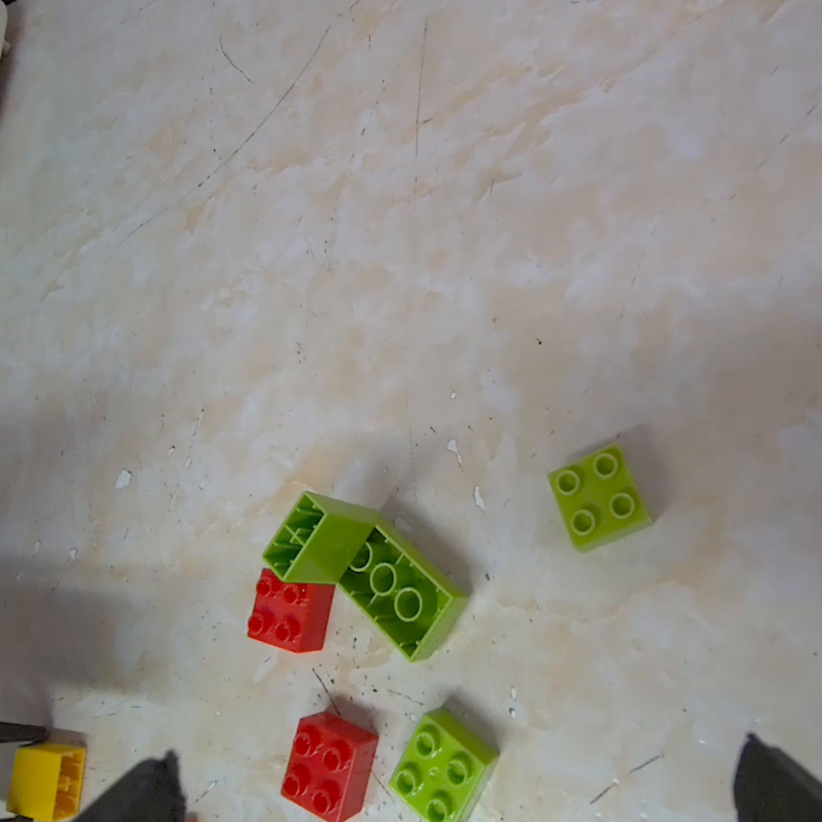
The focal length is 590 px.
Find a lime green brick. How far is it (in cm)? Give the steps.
Pixel: (322, 531)
Endpoints: (287, 518), (350, 560)
Size in pixels = √((350 − 287)² + (560 − 518)²) = 76 px
Actual size ≈ 3.2 cm
Depth = focal length × actual size ÷ size in pixels = 590 × 3.2 ÷ 76 = 24.8 cm
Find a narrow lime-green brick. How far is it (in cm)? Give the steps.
Pixel: (445, 768)
Endpoints: (409, 745), (476, 799)
Size in pixels = √((476 − 409)² + (799 − 745)²) = 86 px
Actual size ≈ 3.2 cm
Depth = focal length × actual size ÷ size in pixels = 590 × 3.2 ÷ 86 = 22.0 cm
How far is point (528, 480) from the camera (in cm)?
26.8
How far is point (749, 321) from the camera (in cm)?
24.6
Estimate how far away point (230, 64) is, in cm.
41.6
